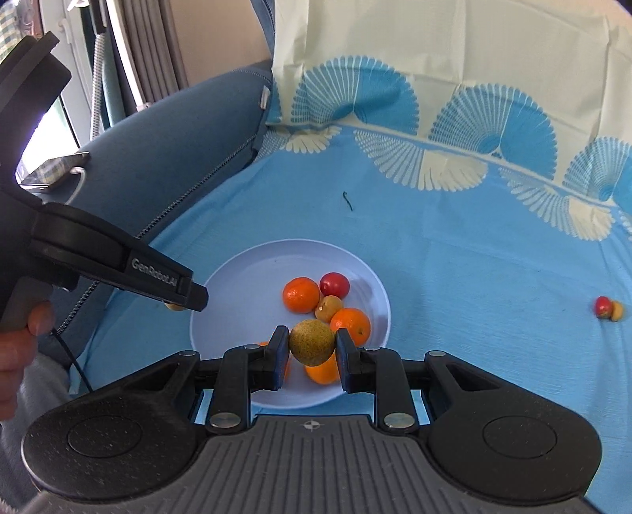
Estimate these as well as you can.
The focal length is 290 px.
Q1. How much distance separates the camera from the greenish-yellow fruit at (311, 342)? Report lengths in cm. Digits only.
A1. 12.9

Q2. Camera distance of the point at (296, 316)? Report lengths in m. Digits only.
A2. 0.296

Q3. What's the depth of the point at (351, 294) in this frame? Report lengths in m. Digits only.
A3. 0.304

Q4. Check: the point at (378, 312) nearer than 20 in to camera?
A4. yep

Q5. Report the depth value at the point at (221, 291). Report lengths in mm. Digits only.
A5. 310

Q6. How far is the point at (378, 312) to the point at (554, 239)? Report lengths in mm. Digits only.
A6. 321

